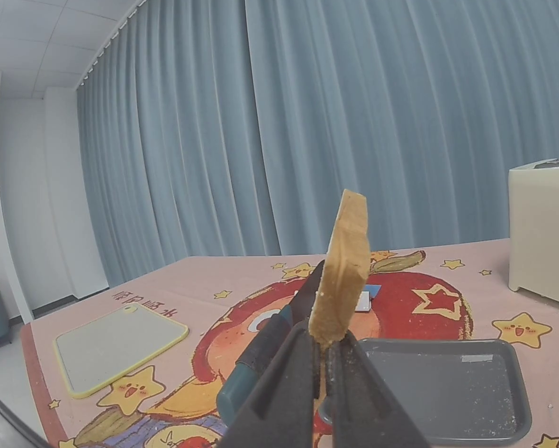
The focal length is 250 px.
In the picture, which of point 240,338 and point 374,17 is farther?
point 374,17

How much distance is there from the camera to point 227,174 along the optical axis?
1.38 meters

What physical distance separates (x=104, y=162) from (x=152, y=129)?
3.759 ft

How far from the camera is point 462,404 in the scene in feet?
0.42

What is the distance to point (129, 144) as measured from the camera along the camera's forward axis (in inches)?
77.62

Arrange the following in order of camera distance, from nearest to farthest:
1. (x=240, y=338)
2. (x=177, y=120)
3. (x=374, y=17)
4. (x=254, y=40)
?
(x=240, y=338), (x=374, y=17), (x=254, y=40), (x=177, y=120)

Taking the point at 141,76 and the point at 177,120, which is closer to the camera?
the point at 177,120

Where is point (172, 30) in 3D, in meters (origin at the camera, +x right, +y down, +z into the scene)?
(-0.832, -1.343, 1.410)

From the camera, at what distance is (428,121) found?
77.2 centimetres

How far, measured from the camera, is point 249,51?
1114 mm

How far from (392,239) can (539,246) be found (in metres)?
0.82

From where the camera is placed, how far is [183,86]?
1.45 metres

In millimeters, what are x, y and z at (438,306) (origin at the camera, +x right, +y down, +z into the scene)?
(195, 109, 263)

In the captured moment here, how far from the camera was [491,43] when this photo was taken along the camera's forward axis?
0.56 metres

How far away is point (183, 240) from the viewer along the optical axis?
70.10 inches

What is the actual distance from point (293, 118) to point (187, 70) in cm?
89.4

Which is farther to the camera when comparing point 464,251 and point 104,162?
point 104,162

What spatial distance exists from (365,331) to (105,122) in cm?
301.1

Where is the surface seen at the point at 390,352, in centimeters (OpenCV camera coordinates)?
(10.4, 13.0, 21.3)

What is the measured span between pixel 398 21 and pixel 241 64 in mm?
798

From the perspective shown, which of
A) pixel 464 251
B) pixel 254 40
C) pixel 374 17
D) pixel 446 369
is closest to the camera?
pixel 446 369

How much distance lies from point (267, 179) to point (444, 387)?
1114mm

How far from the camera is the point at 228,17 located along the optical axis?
1.14 metres
